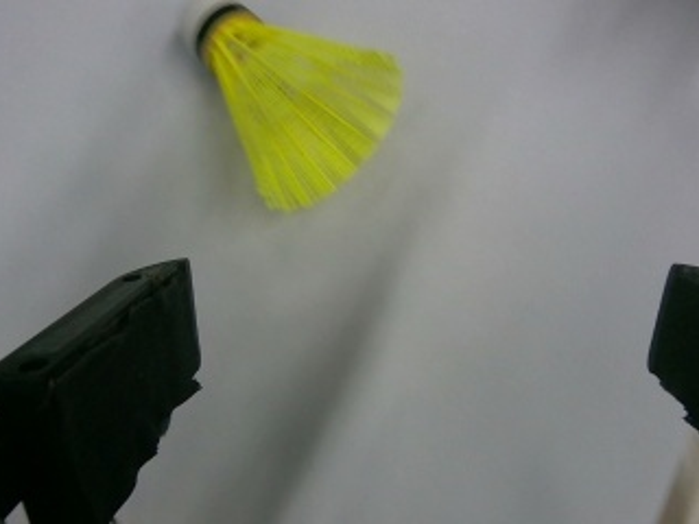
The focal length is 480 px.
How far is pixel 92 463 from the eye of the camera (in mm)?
66

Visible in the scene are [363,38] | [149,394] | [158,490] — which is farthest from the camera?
[363,38]

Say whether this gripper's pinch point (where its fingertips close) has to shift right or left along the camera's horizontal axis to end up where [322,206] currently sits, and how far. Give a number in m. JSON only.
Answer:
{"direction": "left", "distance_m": 0.028}

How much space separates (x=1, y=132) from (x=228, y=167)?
8.1 centimetres

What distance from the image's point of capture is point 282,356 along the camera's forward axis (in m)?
0.186

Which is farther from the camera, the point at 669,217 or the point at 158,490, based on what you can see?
the point at 669,217

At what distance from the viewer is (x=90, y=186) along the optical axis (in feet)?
0.601

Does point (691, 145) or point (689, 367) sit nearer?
point (689, 367)

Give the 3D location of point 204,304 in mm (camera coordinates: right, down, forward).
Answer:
(-55, 16, 184)

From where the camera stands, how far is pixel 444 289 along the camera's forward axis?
0.639 ft

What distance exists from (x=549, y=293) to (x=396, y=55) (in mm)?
121

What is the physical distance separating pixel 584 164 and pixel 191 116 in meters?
0.168

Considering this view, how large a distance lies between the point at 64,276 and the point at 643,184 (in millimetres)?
244

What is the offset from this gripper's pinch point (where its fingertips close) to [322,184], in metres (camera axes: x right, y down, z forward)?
(-0.027, -0.038, 0.073)

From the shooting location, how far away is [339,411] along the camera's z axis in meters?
0.187

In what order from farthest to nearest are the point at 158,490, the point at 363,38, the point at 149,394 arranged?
the point at 363,38 > the point at 158,490 > the point at 149,394

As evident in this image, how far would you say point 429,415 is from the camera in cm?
19.0

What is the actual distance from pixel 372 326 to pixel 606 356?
4.14 inches

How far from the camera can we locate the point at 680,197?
0.689 ft

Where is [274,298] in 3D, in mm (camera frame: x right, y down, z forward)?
(-29, 14, 187)

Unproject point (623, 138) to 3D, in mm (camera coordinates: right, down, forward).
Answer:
(126, -57, 209)

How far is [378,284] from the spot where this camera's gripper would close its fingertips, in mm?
79

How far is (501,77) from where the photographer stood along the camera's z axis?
204mm

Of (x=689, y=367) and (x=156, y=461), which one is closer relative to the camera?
(x=689, y=367)

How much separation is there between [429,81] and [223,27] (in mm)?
85

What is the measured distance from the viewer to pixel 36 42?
0.607 ft

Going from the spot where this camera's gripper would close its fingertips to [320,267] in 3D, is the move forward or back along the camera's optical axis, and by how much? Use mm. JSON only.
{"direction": "forward", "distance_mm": 77}
